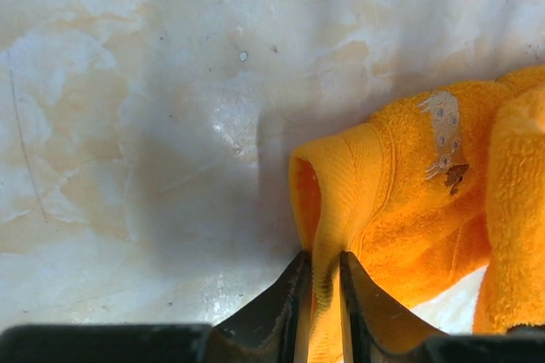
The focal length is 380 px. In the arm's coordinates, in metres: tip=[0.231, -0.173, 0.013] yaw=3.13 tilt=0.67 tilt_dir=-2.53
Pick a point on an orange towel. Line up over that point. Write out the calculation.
Orange towel: pixel (475, 172)
Where the gripper would land: (316, 253)
Offset right in the image ≈ 0.069 m
Offset up in the image ≈ 0.026 m
Image right, in the arm's axes = (cos(yaw), sin(yaw)) = (cos(3.13), sin(3.13)) = (-1.000, 0.012)
Image up, in the arm's axes = (-sin(yaw), cos(yaw)) = (-0.012, -1.000)
Move = offset right · image right + offset up · image up = 0.069 · (-1.000, 0.012) + 0.026 · (-0.012, -1.000) = (-0.069, -0.025) m
Goal = tip + move = (0.231, -0.173) + (-0.069, -0.025) = (0.162, -0.198) m
Length of the move = √((-0.069)² + (-0.025)²) = 0.073 m
Lined up to begin with (within 0.02 m)? 0.073 ≥ 0.02, so no
